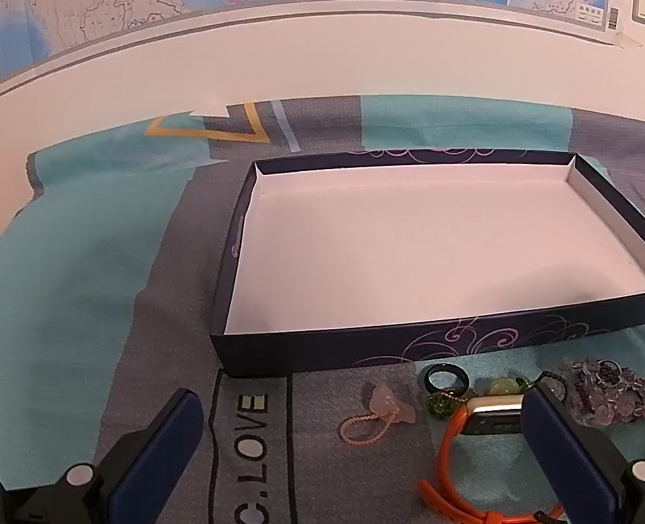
### How much more remote from the camera is the point at [160, 298] than the point at [609, 302]?
about 7 cm

### Identify whichever of the point at [200, 387] and the point at [127, 235] lies farther from the camera.
the point at [127, 235]

### So how far away from us is the point at [84, 400] in this picture?
about 18 cm

### Need depth of the point at [117, 317] from the camera.
about 23 cm

### Is distance camera to the point at [153, 454] smaller than 16 cm? Write 1 for yes and 0 for no.
1

### If you stretched a string from the point at [200, 387] straight to the point at [127, 235], how long would it be?
about 18 cm

